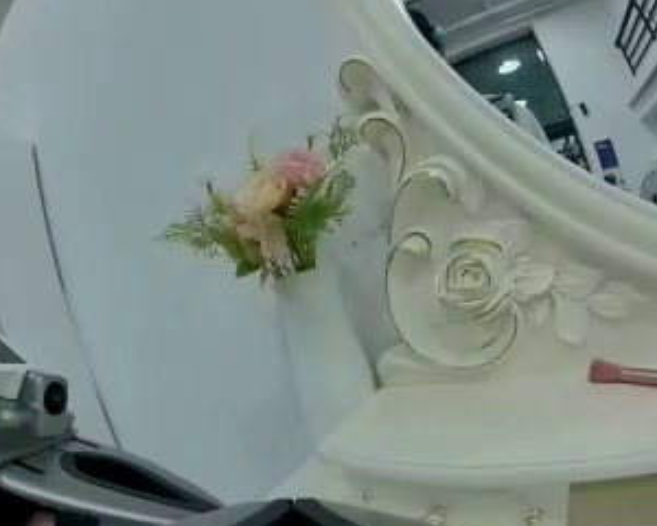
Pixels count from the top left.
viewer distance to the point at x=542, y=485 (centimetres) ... 15.0
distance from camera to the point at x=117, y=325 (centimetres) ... 78.0
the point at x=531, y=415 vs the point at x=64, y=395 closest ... point at x=64, y=395
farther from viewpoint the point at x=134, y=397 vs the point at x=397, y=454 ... point at x=134, y=397
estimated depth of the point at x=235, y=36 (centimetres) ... 43.3
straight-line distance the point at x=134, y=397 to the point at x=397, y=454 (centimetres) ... 88.4
